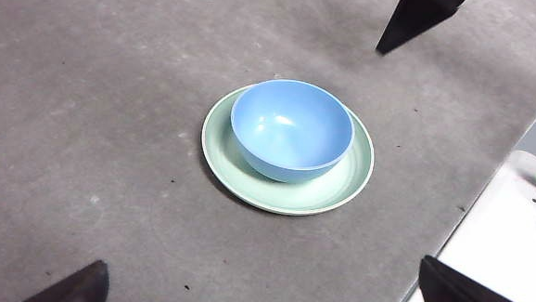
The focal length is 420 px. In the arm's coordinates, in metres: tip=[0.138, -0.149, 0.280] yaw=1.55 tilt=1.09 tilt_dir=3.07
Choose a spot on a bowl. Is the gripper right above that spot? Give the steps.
Bowl: pixel (290, 127)
Spot straight below the gripper: below the picture
Offset right in the picture: about 0.051 m
Offset up in the picture: about 0.323 m
Picture right, in the arm's axes = (cos(yaw), sin(yaw)) = (cos(1.55), sin(1.55)) = (0.021, 1.000)
Picture up, in the arm's axes = (-sin(yaw), cos(yaw)) = (-1.000, 0.021)
Move = offset right * picture right + offset up * picture up = 0.051 * (0.021, 1.000) + 0.323 * (-1.000, 0.021) = (-0.322, 0.058) m
Target = tip + move = (0.138, -0.149) + (-0.322, 0.058) = (-0.184, -0.091) m
Distance to move = sqrt((-0.322)^2 + 0.058^2) = 0.327 m
Lined up (within 0.02 m)? 0.327 >= 0.02, so no
